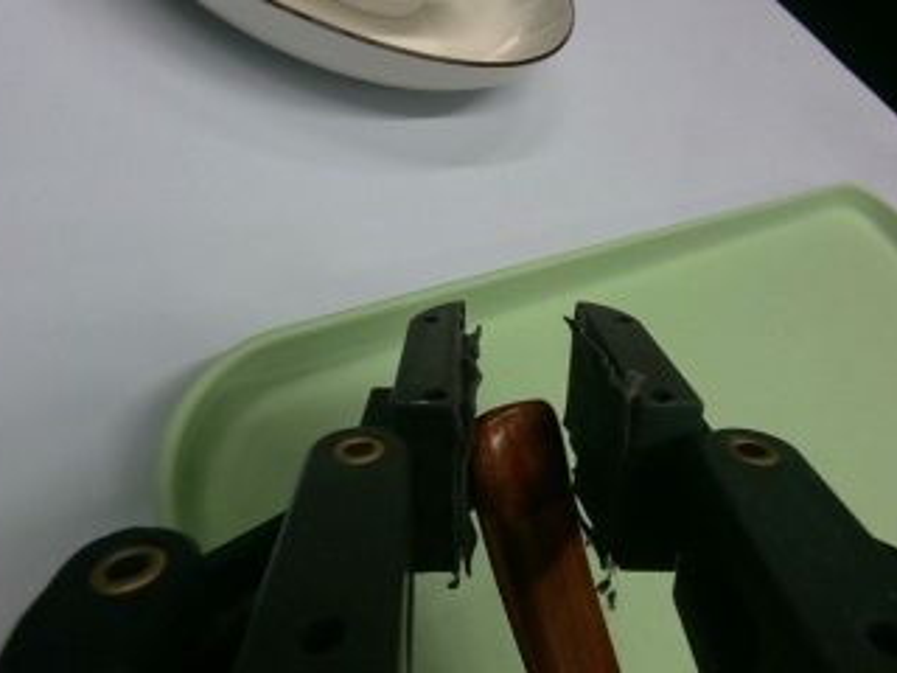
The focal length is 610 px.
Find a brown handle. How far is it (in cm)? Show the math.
Location: (517, 466)
Endpoints: (491, 555), (578, 533)
Apparent size = sqrt((578 - 491)^2 + (555 - 533)^2) = 90 px
True size ≈ 1.3 cm
Depth = focal length * true size / apparent size = 610 * 1.3 / 90 = 8.8 cm
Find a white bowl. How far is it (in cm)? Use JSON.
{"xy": [469, 43], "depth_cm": 23.6}
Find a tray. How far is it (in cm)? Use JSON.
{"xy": [839, 346], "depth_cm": 24.9}
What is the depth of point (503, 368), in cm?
16.5
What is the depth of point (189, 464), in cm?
11.3
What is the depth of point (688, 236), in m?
0.228
